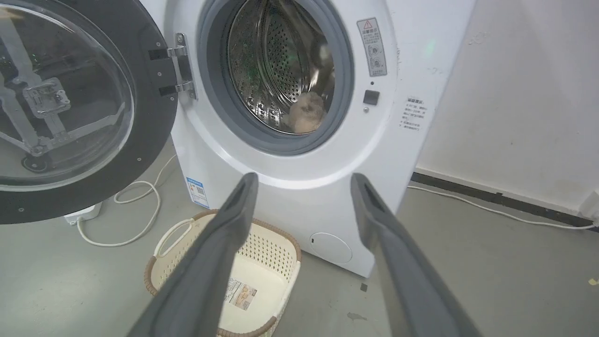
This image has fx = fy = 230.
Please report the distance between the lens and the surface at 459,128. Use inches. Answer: Approximately 31.4 inches.
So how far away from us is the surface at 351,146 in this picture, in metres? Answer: I'd say 0.432 metres.
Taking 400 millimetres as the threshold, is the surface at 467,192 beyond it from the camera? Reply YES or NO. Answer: YES
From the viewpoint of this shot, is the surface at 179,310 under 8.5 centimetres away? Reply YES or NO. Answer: YES
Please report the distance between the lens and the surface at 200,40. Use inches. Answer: 18.1 inches or so.
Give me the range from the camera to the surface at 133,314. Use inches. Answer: Approximately 20.4 inches.
